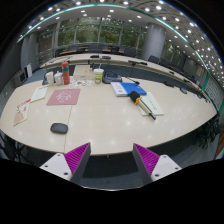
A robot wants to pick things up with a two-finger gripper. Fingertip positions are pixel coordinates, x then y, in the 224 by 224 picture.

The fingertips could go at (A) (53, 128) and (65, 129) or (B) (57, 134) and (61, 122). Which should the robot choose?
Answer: B

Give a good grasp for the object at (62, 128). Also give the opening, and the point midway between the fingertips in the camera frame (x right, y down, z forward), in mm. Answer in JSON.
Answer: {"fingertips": [[55, 135], [58, 122]], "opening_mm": 88, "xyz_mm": [-302, 92, 404]}

